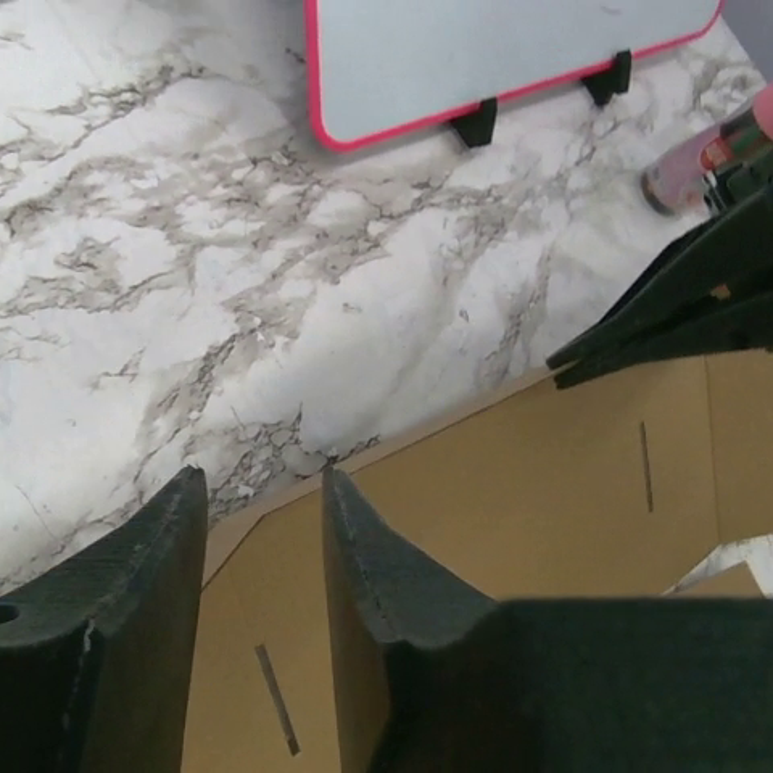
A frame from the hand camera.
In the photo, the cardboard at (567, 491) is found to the right of the gripper.
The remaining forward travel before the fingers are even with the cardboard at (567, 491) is 11.5cm.
